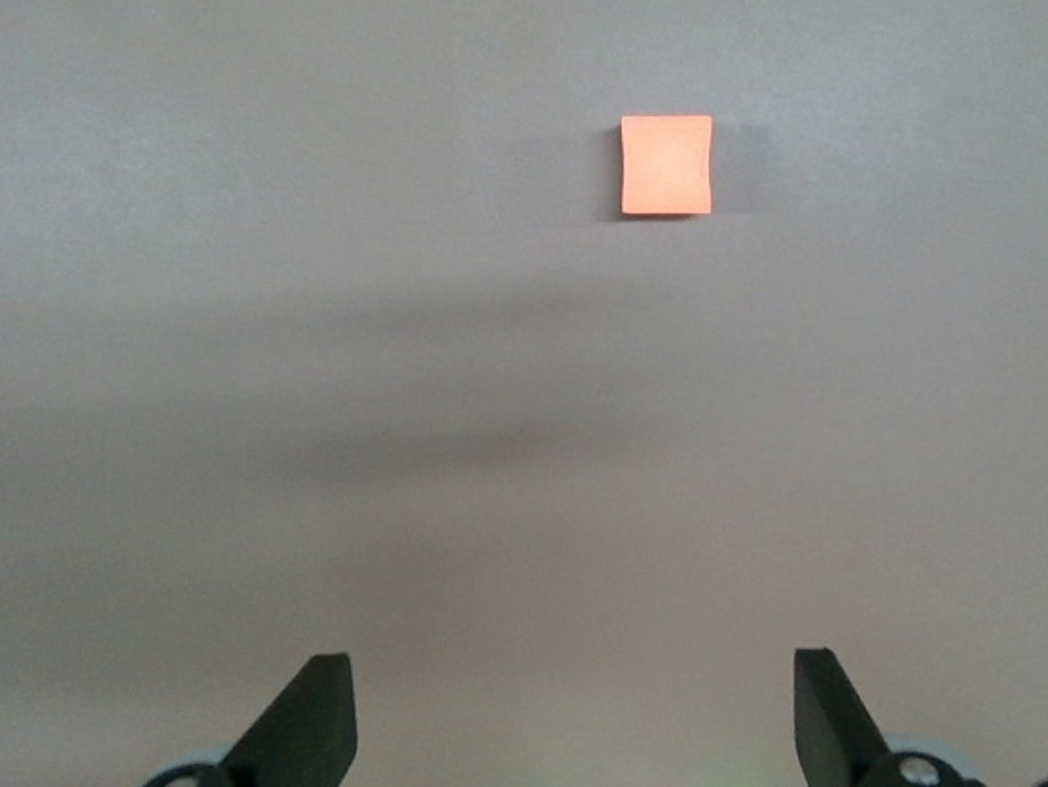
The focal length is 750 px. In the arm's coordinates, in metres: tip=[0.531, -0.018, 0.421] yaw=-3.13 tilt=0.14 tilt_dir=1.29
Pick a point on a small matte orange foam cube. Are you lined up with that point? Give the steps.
Small matte orange foam cube: at (665, 144)
Going straight down, the gripper lands at: (626, 329)
Error right in the picture ~ 0.029 m
Error up in the picture ~ 0.133 m
Picture right, in the arm's axes = (cos(yaw), sin(yaw)) = (cos(-3.13), sin(-3.13)) = (-1.000, -0.012)
Picture up, in the arm's axes = (-sin(yaw), cos(yaw)) = (0.012, -1.000)
Move = error right * picture right + error up * picture up = 0.029 * (-1.000, -0.012) + 0.133 * (0.012, -1.000) = (-0.027, -0.133) m
Target = tip + move = (0.531, -0.018) + (-0.027, -0.133) = (0.504, -0.151) m
Length of the move = sqrt((-0.027)**2 + (-0.133)**2) = 0.136 m
Lined up (within 0.02 m)? 0.136 >= 0.02, so no
